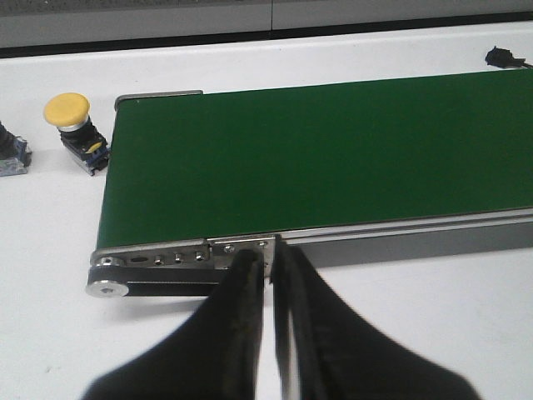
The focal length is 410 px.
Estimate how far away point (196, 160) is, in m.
0.336
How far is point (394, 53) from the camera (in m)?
0.522
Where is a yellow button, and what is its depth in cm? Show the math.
Position in the image: (67, 110)
Edges: (44, 109), (88, 109)
Apparent span = 88 - 44 = 44 px
Real span ~ 3.8 cm
Depth = focal length * real span / apparent span = 410 * 3.8 / 44 = 35.4 cm
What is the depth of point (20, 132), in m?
0.445
